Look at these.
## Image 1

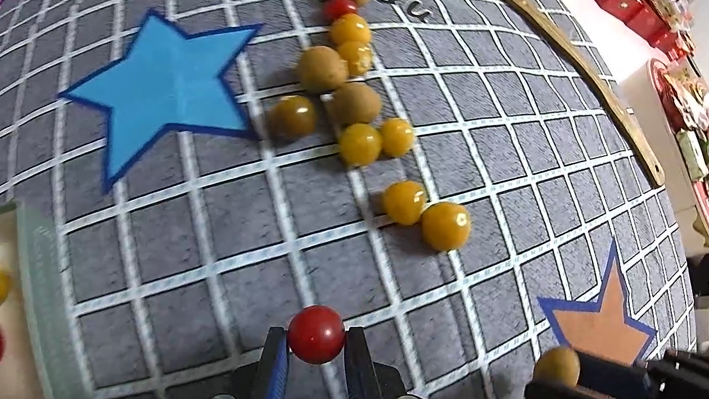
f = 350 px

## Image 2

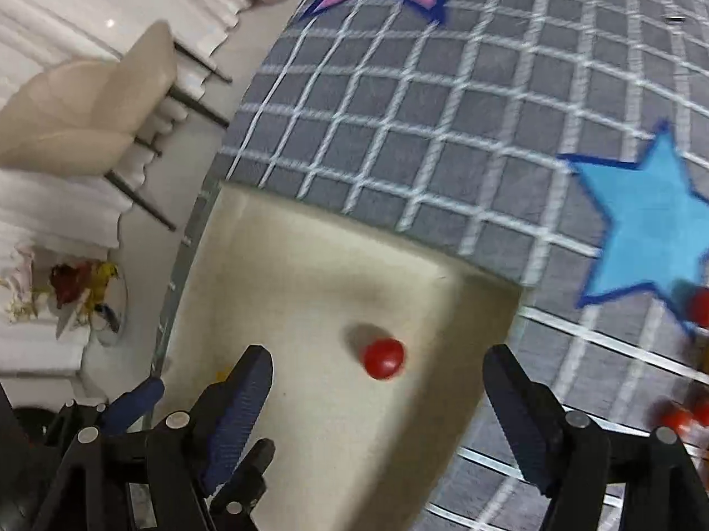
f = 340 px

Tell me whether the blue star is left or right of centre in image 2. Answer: right
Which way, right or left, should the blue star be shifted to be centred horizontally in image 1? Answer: right
